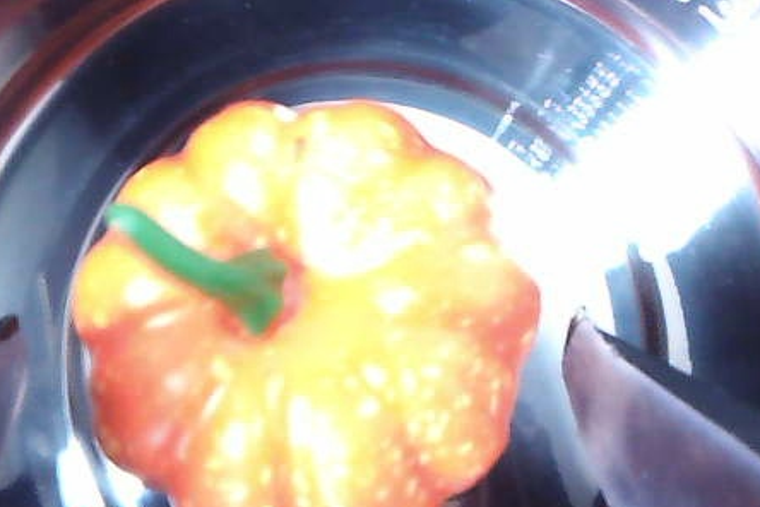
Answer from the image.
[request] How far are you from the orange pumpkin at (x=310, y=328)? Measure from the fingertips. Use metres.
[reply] 0.021
